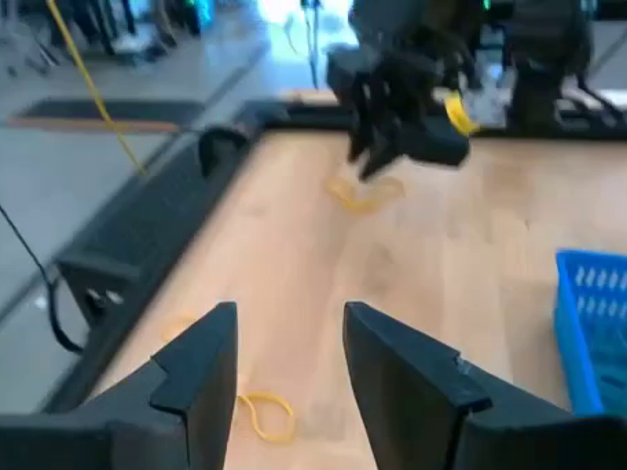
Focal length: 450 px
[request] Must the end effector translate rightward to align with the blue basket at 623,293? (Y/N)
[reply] Y
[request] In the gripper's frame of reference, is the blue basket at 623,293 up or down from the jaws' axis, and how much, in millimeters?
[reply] Down 85 mm.
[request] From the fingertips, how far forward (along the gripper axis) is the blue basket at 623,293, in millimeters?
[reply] About 202 mm.
